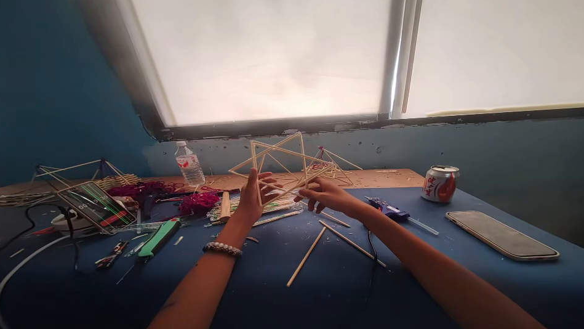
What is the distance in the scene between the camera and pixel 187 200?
50.1 centimetres

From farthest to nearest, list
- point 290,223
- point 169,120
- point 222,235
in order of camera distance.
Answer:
point 169,120
point 290,223
point 222,235

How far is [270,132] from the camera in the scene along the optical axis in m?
0.840

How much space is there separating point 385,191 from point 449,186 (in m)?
0.158

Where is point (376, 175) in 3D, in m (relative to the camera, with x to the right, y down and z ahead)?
(0.319, 0.056, 0.733)

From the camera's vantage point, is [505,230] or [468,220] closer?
[505,230]

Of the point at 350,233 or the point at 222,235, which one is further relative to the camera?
the point at 350,233

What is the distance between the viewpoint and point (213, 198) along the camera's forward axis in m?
0.530

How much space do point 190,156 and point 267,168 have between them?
1.058 feet

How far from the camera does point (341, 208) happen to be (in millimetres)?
329

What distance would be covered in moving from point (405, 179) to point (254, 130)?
631 mm

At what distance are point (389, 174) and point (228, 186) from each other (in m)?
0.614

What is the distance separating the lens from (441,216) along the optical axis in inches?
17.11

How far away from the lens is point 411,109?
76.4cm

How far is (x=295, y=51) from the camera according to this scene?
0.704 meters

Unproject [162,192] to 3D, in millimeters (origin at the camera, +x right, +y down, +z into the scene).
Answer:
(-443, 129, 660)

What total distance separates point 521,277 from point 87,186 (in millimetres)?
831

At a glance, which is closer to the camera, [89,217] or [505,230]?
[505,230]

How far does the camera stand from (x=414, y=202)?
1.672 ft

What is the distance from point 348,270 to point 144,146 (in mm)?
1043

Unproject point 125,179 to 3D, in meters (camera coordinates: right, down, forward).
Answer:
(-0.634, 0.078, 0.736)

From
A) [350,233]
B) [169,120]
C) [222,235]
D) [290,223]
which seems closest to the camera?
[222,235]

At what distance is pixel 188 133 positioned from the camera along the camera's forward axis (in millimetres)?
864
